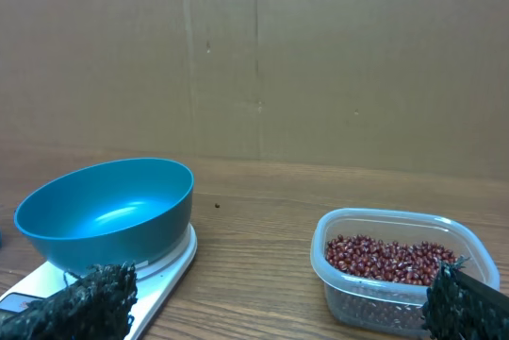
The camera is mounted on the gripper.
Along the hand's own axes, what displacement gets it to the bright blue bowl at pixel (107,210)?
left by 227 mm / down by 136 mm / forward by 254 mm
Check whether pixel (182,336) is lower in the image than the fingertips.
yes
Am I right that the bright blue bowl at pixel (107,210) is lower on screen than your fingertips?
no
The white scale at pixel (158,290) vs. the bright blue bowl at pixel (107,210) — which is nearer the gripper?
white scale
